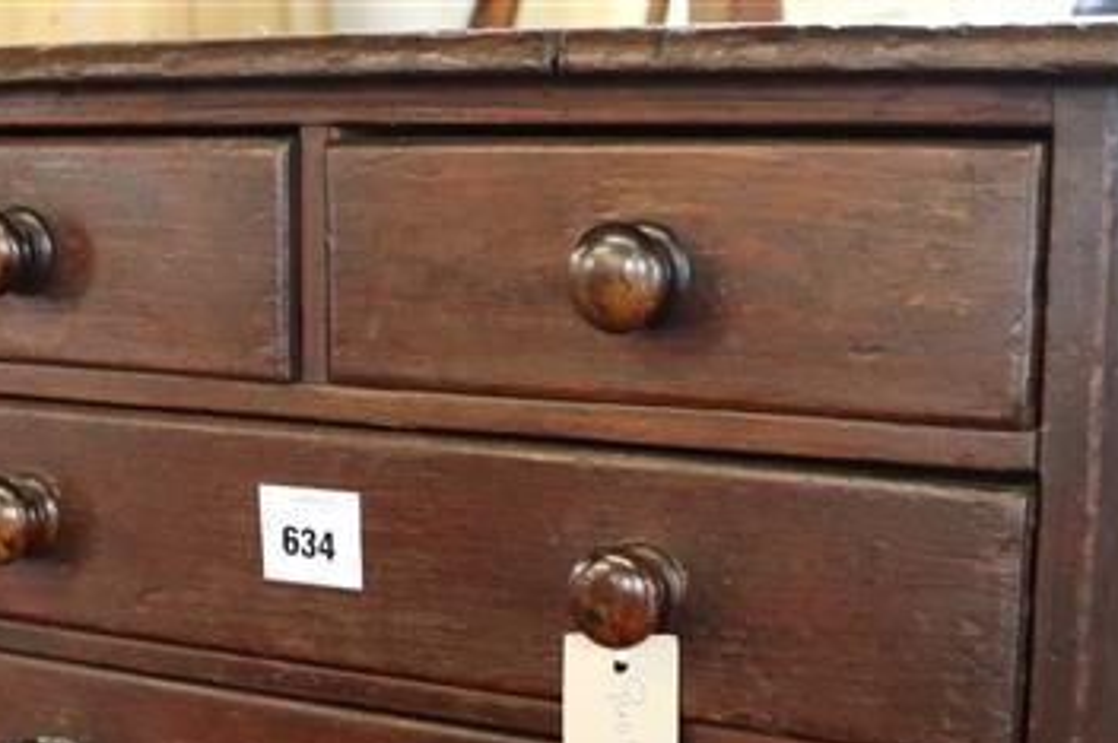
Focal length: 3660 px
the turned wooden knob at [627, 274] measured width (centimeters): 4
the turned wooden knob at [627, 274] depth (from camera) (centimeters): 123
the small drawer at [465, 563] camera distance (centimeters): 133
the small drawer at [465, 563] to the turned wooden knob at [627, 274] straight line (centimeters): 14
